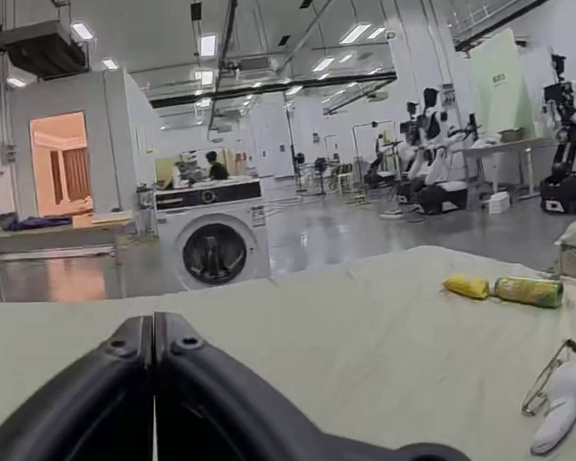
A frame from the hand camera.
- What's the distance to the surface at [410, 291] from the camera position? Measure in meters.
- roughly 0.971 m
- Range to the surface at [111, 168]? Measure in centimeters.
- roughly 648.6 cm
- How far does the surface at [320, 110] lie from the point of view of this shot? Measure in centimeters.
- roughly 846.8 cm
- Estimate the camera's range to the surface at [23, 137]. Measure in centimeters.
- roughly 593.9 cm
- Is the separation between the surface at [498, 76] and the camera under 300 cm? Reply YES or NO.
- NO
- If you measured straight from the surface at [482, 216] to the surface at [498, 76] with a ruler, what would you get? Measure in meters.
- roughly 2.144 m
